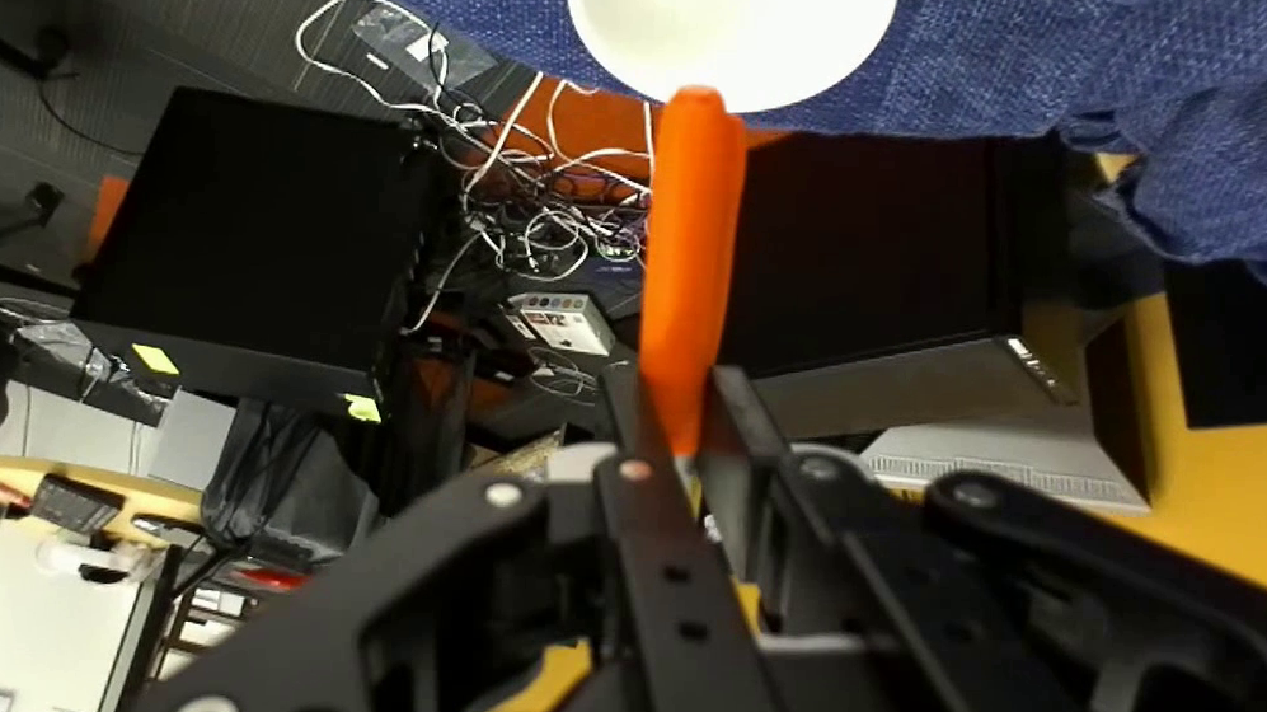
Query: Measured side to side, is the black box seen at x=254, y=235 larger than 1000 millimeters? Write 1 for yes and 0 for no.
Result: 0
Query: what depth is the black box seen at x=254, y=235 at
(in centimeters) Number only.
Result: 163.5
